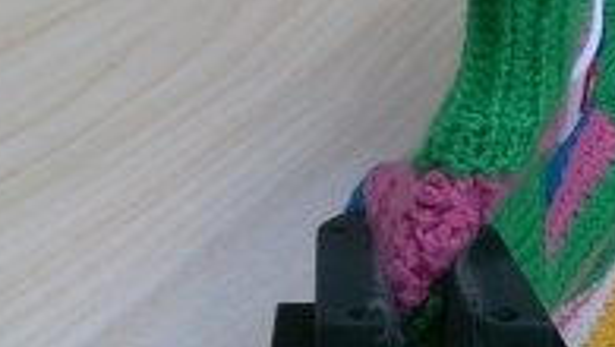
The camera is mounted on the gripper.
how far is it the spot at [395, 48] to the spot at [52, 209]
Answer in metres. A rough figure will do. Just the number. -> 0.15
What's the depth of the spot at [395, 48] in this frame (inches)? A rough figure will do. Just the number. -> 11
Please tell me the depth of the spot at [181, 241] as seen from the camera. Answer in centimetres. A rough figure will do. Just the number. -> 21
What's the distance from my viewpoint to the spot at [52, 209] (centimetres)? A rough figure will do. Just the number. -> 22
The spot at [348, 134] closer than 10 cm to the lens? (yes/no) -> No.
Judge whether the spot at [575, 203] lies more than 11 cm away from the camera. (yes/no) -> Yes.
